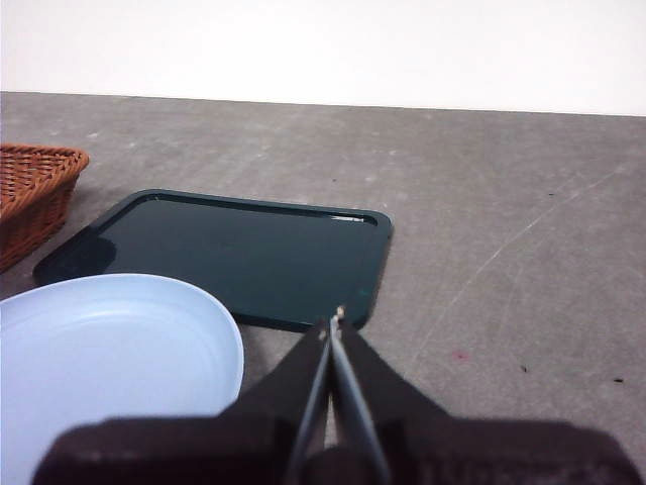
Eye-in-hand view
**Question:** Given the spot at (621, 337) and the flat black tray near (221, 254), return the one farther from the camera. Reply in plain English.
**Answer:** The flat black tray near (221, 254) is further.

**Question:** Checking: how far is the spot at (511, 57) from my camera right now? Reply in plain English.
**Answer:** Its depth is about 66.9 cm.

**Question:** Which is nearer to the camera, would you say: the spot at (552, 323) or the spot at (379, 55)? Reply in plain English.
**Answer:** That's the spot at (552, 323).

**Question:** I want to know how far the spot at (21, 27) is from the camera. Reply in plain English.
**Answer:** Approximately 80.6 cm.

